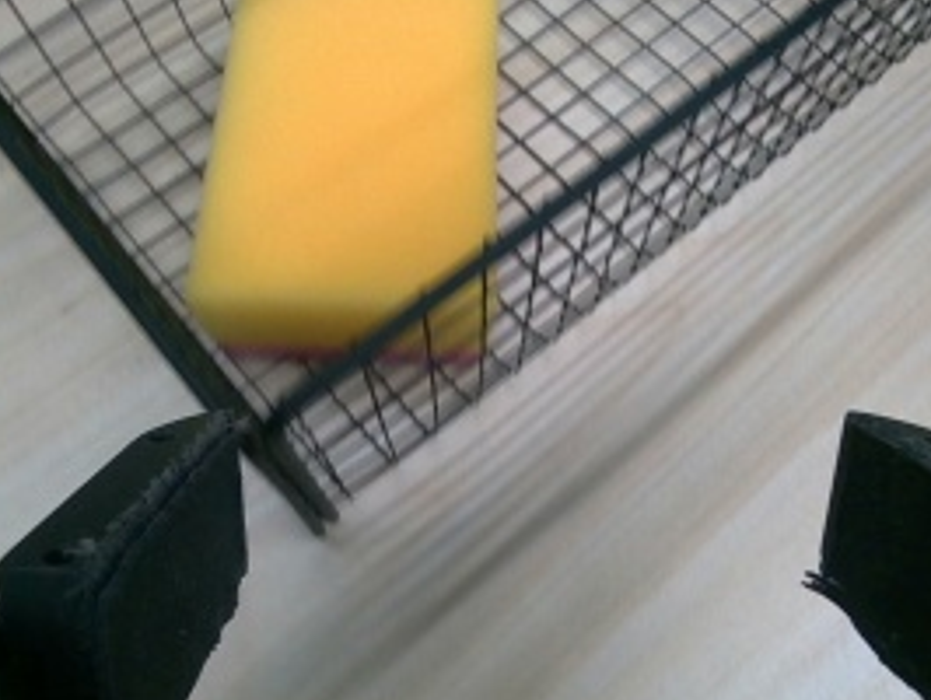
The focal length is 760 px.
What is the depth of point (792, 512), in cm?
18.8
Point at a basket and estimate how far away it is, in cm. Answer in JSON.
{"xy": [673, 78], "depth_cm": 23.0}
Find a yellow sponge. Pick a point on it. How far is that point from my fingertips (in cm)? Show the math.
Where the fingertips would meet: at (534, 453), depth ≈ 11.4 cm
Yellow sponge: at (348, 201), depth ≈ 17.3 cm
Forward = object depth - fingertip depth = 17.3 - 11.4 = 5.9 cm
Right of the fingertips ≈ -3.7 cm
Down from the fingertips ≈ -5.3 cm
Distance = sqrt(forward^2 + right^2 + down^2) = sqrt(5.9^2 + (-3.7)^2 + (-5.3)^2) = 8.8 cm
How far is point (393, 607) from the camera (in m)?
0.180
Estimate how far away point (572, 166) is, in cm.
22.0
